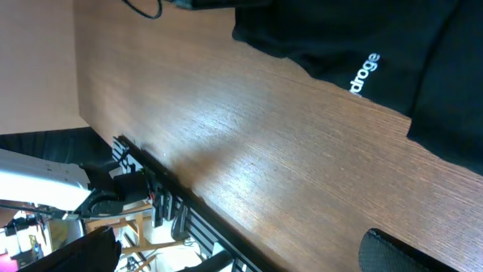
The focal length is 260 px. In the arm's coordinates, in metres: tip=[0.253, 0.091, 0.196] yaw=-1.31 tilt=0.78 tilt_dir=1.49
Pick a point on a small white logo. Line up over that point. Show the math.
Small white logo: pixel (371, 63)
Going straight down, the gripper lands at: (392, 153)
Offset right in the image ~ -0.020 m
Offset up in the image ~ 0.081 m
Image right, in the arm's axes = (cos(yaw), sin(yaw)) = (cos(-1.31), sin(-1.31)) = (0.258, -0.966)
Image up, in the arm's axes = (-sin(yaw), cos(yaw)) = (0.966, 0.258)
Move = offset right * image right + offset up * image up = -0.020 * (0.258, -0.966) + 0.081 * (0.966, 0.258) = (0.073, 0.040) m
Target = tip + move = (0.253, 0.091) + (0.073, 0.040) = (0.326, 0.131) m
Distance to move = sqrt(0.073**2 + 0.040**2) = 0.083 m
Already lined up (within 0.02 m)? 0.083 >= 0.02, so no
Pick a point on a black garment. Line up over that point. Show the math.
Black garment: pixel (407, 52)
Going straight down, the gripper lands at: (392, 153)
Offset right in the image ~ 0.007 m
Offset up in the image ~ 0.087 m
Image right, in the arm's axes = (cos(yaw), sin(yaw)) = (cos(-1.31), sin(-1.31)) = (0.258, -0.966)
Image up, in the arm's axes = (-sin(yaw), cos(yaw)) = (0.966, 0.258)
Move = offset right * image right + offset up * image up = 0.007 * (0.258, -0.966) + 0.087 * (0.966, 0.258) = (0.086, 0.016) m
Target = tip + move = (0.253, 0.091) + (0.086, 0.016) = (0.339, 0.107) m
Distance to move = sqrt(0.086**2 + 0.016**2) = 0.087 m
Already lined up (within 0.02 m)? 0.087 >= 0.02, so no
